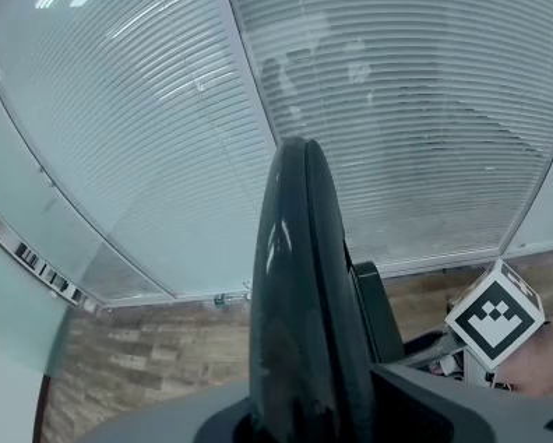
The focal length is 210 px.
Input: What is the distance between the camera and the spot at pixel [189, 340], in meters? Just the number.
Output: 1.36
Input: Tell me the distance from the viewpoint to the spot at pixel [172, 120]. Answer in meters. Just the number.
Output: 0.72
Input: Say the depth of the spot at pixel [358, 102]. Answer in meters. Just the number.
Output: 0.59
